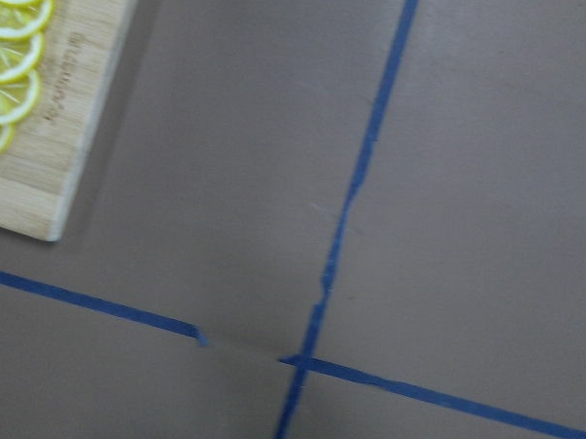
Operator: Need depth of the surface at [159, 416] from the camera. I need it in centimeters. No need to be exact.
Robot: The surface at [159, 416] sits about 35cm away.
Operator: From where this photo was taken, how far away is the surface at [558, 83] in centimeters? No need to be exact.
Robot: About 34cm.
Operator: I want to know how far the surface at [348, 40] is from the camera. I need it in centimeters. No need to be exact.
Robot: About 35cm.
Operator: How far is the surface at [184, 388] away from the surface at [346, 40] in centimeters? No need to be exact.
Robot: 30cm or so.
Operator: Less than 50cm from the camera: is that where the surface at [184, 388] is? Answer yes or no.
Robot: yes
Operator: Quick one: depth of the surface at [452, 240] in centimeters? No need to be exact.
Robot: Depth: 35cm.
